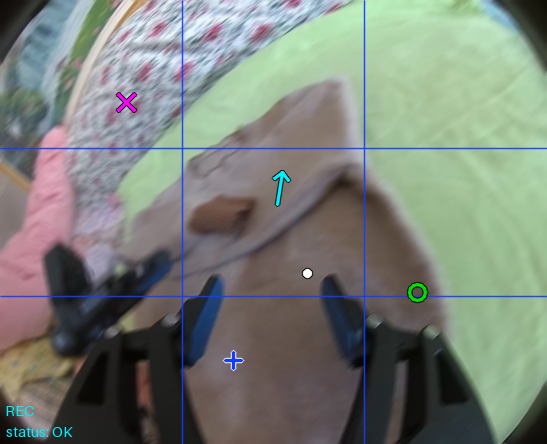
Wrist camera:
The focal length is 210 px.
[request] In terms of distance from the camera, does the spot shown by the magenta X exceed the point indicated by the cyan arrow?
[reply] Yes.
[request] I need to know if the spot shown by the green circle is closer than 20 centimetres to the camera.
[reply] Yes.
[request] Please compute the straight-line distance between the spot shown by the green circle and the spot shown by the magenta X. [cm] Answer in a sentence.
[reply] That's roughly 63.1 centimetres.
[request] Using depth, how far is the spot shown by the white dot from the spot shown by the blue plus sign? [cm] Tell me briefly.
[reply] Approximately 12.5 centimetres.
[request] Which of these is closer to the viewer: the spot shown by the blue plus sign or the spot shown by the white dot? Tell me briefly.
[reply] The spot shown by the white dot.
